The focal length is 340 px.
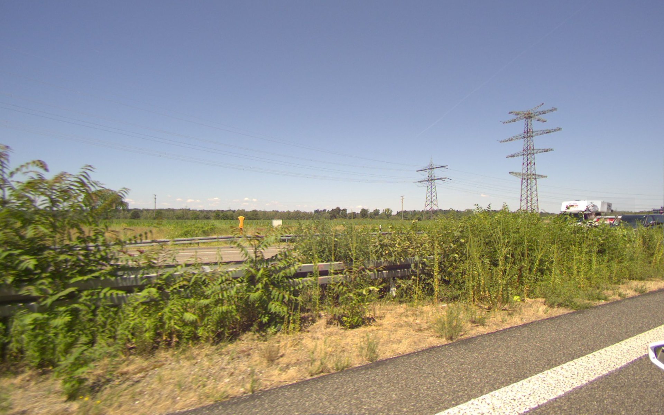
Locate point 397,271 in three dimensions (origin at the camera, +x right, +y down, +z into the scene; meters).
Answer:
(1.06, 0.99, 5.76)

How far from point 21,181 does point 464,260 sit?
5.80m

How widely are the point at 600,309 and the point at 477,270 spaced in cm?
203

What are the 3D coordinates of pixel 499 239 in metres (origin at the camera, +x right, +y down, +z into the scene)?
(3.15, 0.55, 6.51)

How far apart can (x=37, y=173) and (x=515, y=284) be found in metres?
7.34

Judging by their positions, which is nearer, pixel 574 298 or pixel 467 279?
pixel 467 279

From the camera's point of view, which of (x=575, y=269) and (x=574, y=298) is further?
(x=575, y=269)

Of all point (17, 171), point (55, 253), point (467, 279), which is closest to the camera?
point (17, 171)

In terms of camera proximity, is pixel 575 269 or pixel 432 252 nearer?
pixel 432 252

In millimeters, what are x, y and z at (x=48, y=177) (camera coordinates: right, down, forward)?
(-2685, -294, 3194)

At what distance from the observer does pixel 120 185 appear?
12.5ft

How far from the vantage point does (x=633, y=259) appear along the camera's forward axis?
8541 mm

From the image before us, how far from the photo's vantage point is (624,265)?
29.2ft

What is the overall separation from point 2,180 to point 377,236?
4522mm

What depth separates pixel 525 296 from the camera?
5.94 m

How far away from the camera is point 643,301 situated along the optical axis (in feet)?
19.5

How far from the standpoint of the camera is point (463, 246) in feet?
20.0

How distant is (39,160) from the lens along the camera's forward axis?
11.7ft

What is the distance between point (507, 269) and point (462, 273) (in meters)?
0.76

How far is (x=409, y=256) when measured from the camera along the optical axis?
578cm

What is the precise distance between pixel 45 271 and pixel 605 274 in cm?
1037

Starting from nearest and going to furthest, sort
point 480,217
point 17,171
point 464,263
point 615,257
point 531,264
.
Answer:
1. point 17,171
2. point 464,263
3. point 531,264
4. point 480,217
5. point 615,257

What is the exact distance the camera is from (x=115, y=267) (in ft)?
11.2
